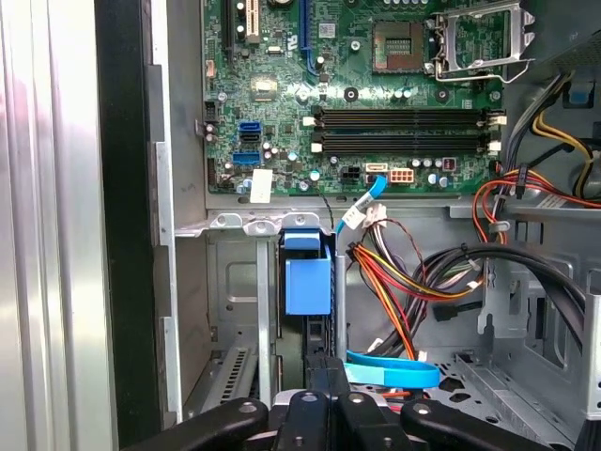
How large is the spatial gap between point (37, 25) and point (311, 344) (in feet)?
1.163

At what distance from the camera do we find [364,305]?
334 millimetres

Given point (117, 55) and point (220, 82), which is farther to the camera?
point (220, 82)

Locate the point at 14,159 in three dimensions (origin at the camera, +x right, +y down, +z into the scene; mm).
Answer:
(-254, -63, 326)

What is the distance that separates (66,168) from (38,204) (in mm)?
41

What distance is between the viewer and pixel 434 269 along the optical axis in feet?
0.922

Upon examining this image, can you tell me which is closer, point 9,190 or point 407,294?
point 407,294

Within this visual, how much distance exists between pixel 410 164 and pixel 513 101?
0.109 m

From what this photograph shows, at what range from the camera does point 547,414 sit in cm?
25.0

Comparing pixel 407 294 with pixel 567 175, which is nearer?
pixel 407 294

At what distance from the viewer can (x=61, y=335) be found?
0.340 metres

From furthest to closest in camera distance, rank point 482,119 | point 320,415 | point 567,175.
point 567,175, point 482,119, point 320,415

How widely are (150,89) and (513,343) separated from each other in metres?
0.312

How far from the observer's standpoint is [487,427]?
0.321 ft

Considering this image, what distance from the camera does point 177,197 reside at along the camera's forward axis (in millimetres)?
252

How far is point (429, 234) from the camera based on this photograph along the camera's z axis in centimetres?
32.5

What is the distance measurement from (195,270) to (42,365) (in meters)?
0.191

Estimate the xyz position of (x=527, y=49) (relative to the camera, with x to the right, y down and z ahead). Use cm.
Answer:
(17.1, -13.6, 27.7)

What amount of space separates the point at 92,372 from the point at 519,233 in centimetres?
39.0

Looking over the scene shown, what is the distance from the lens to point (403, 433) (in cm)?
9.3

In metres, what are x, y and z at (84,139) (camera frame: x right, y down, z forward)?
(-0.191, -0.080, 0.325)

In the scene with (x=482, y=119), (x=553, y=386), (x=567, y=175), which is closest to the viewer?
(x=553, y=386)

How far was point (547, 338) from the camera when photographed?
0.316 meters
